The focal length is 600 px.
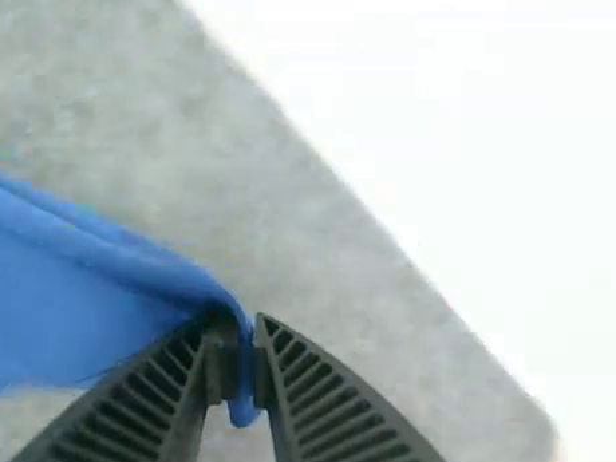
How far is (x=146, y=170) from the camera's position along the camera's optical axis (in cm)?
30.9

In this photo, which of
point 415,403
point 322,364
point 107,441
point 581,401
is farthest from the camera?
point 581,401

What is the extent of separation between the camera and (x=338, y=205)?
0.409m

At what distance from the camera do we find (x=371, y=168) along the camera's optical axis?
40.6 cm

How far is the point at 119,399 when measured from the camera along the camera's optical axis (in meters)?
0.101

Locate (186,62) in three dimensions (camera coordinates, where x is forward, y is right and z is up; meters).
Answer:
(0.339, -0.069, 0.096)

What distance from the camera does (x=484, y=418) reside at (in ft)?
1.600

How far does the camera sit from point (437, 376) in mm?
455

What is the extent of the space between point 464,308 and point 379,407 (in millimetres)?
394

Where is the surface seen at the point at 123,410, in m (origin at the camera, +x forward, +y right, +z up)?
(0.096, -0.029, -0.029)

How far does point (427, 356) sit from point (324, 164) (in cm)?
16.4

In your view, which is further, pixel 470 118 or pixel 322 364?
pixel 470 118

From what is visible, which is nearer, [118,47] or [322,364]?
[322,364]

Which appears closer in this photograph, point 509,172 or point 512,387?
point 509,172

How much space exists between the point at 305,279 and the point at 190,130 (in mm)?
115

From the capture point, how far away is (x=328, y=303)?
386 mm

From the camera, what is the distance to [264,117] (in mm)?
374

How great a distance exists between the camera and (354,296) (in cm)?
40.4

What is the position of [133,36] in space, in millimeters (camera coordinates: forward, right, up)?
(317, -93, 103)

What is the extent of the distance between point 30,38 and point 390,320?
28.5cm

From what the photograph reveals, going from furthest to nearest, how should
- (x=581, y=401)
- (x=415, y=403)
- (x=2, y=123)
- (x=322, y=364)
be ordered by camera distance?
(x=581, y=401) > (x=415, y=403) > (x=2, y=123) > (x=322, y=364)

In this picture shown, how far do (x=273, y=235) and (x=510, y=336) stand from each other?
0.227m

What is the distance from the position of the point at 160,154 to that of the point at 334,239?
136 mm
